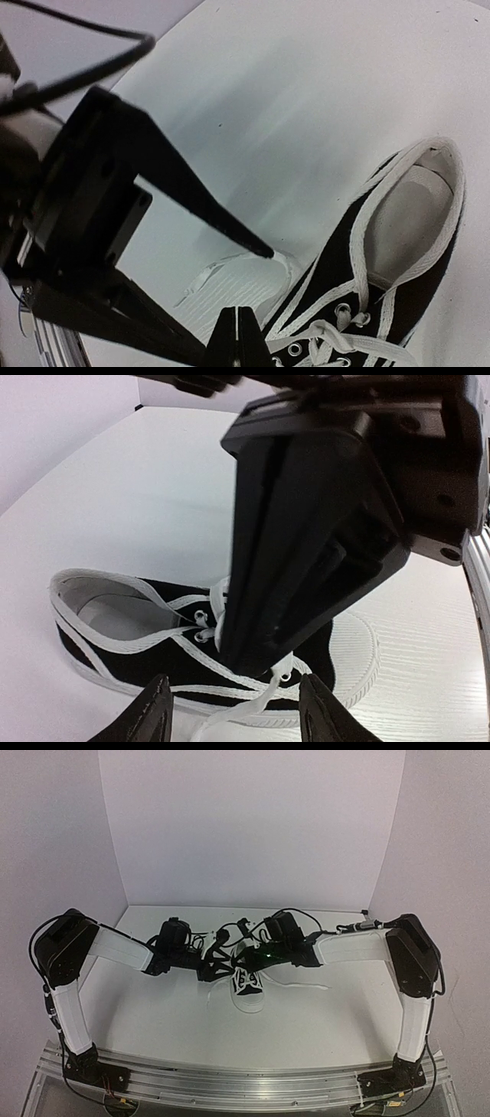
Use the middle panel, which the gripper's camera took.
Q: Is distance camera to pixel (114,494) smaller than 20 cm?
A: nope
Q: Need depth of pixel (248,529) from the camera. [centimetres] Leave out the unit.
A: 7.3
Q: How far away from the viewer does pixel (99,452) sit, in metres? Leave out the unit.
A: 0.411
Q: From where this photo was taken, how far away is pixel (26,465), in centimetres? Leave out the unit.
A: 35.6
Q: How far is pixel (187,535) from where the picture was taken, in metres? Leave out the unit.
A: 0.279
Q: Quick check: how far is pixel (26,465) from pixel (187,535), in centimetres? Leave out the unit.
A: 37.5
